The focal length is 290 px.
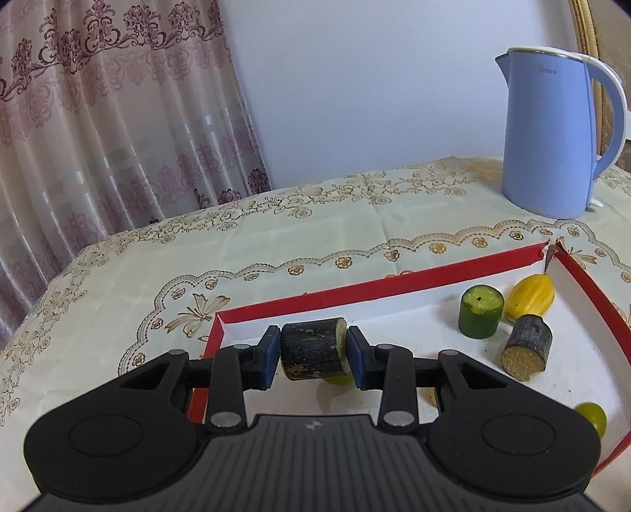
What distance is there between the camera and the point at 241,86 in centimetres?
105.4

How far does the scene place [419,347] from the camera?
0.677 feet

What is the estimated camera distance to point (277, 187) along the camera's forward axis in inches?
51.40

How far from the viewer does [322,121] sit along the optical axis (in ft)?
3.486

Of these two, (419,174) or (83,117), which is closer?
(419,174)

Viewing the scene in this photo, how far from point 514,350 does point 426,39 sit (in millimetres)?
1063

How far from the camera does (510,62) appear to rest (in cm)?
25.7

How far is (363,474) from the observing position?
45 millimetres

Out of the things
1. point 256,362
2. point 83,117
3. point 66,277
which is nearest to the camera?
point 256,362

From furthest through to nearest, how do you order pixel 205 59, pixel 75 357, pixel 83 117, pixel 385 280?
pixel 205 59 → pixel 83 117 → pixel 75 357 → pixel 385 280

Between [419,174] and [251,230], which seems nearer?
[251,230]

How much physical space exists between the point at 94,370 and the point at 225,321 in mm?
186

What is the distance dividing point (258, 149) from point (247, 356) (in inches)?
49.43

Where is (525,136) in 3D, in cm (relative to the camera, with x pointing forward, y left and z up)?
(29.0, -28.1, 16.6)

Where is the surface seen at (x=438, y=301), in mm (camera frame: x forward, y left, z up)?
(234, -107, -34)

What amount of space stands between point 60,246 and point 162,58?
728 millimetres

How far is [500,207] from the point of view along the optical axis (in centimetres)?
34.8

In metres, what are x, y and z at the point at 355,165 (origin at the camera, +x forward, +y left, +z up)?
(1.134, -0.168, 0.387)

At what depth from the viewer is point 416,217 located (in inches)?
14.37

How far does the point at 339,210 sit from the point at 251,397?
0.293m

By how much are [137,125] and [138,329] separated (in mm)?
758

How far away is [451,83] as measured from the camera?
0.832 metres
